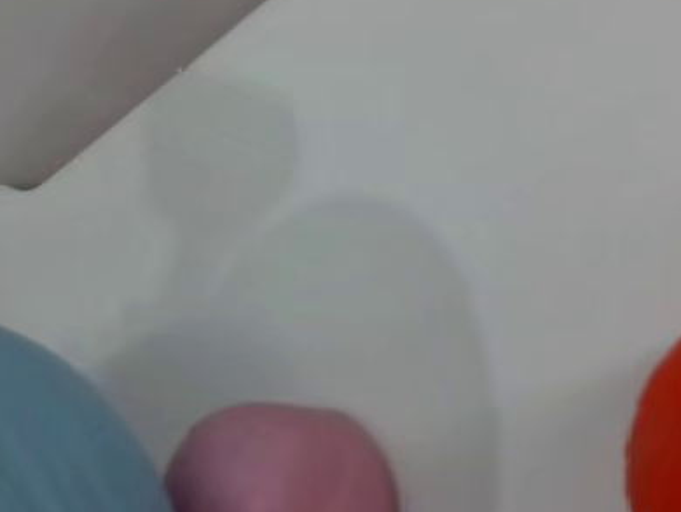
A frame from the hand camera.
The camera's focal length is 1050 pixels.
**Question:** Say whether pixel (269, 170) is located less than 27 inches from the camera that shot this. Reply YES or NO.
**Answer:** YES

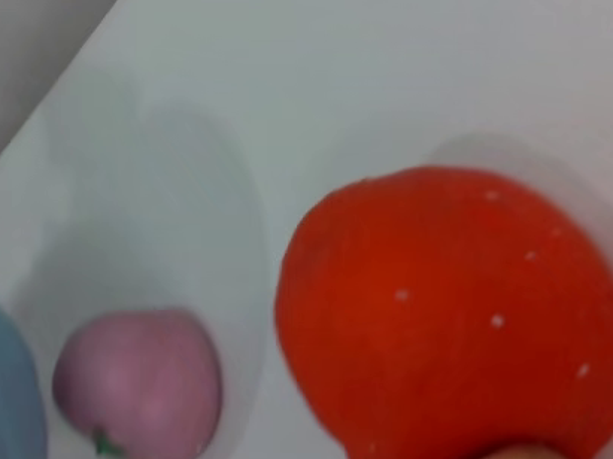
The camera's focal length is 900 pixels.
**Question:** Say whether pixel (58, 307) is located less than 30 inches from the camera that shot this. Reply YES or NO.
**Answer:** YES

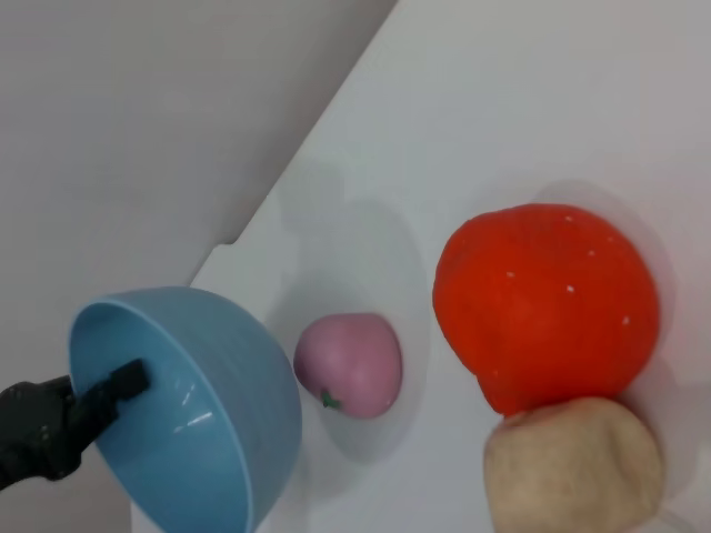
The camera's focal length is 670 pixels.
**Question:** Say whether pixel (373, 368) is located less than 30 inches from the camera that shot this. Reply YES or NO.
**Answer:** YES

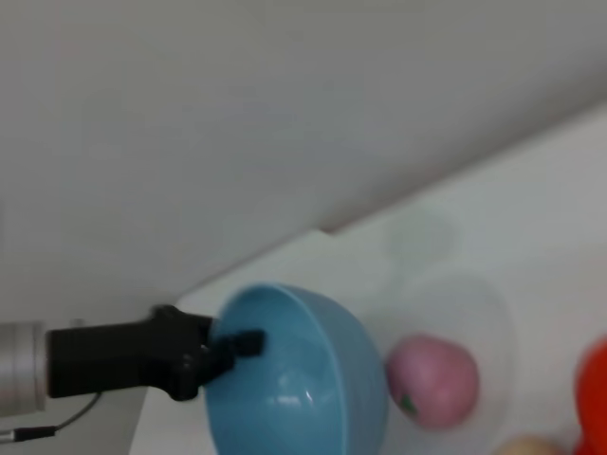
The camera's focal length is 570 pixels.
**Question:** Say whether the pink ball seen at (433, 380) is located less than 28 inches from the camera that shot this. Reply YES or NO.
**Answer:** YES

